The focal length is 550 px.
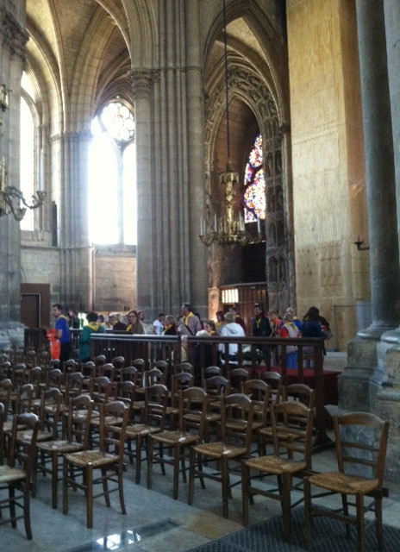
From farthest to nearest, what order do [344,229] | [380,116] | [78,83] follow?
[78,83]
[344,229]
[380,116]

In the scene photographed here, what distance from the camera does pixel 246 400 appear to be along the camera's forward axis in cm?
479

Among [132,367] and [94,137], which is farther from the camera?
[94,137]

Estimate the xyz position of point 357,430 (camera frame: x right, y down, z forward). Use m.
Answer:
(1.52, 1.50, 5.34)

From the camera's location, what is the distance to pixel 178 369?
794cm

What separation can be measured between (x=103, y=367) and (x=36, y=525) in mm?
3703

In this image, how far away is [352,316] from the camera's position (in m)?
15.0

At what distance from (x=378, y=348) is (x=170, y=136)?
1138 cm

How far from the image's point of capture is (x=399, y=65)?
16.2 feet

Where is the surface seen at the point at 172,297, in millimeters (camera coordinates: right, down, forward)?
(-752, 585, 15281)

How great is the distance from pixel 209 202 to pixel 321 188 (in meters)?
13.7

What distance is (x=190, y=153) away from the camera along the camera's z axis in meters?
15.8

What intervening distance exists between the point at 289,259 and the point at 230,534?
2004 cm

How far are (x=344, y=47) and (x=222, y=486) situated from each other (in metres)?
14.6

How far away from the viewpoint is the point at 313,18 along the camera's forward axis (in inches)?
649

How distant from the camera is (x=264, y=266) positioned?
3041 cm

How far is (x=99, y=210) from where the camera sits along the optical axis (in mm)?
27000

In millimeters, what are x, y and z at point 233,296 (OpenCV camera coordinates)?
(1759, 1074, 29234)

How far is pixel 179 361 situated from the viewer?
8.06 meters

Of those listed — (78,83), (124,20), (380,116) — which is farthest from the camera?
(78,83)

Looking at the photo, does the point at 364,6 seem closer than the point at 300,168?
Yes

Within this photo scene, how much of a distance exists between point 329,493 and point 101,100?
2581cm

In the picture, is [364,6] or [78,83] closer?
[364,6]
